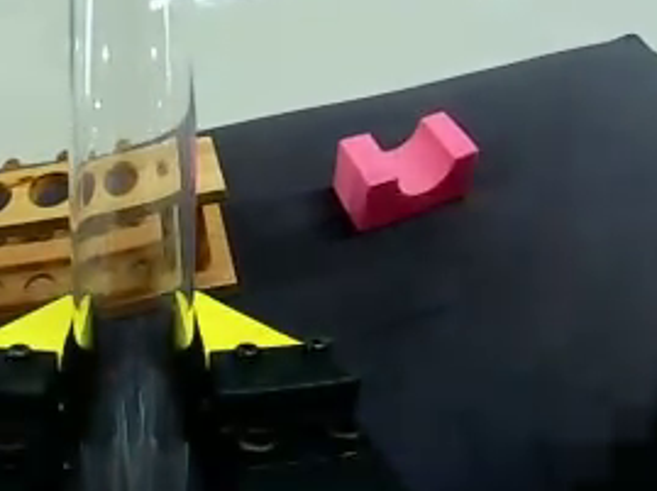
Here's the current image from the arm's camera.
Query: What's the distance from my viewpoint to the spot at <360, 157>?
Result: 29.0 cm
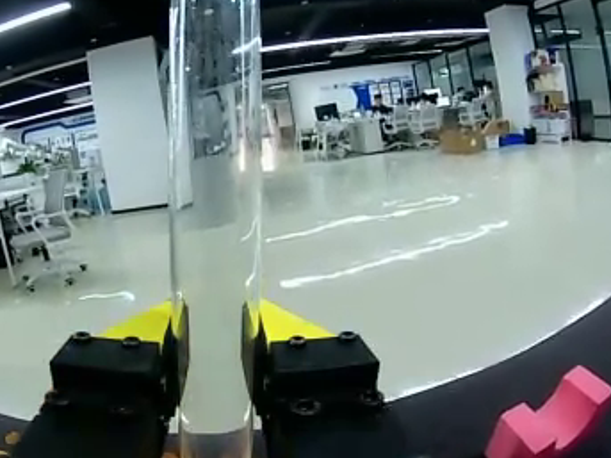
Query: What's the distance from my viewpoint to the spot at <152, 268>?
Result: 279.3 cm
